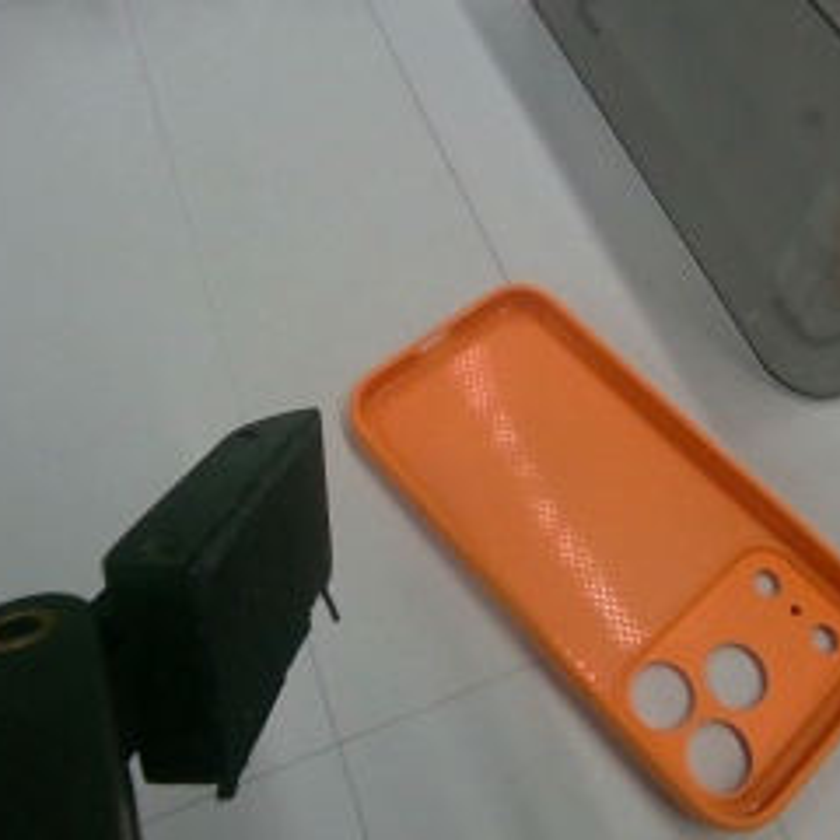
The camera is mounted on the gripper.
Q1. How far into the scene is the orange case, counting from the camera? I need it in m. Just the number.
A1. 0.214

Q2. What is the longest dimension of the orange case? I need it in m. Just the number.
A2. 0.157

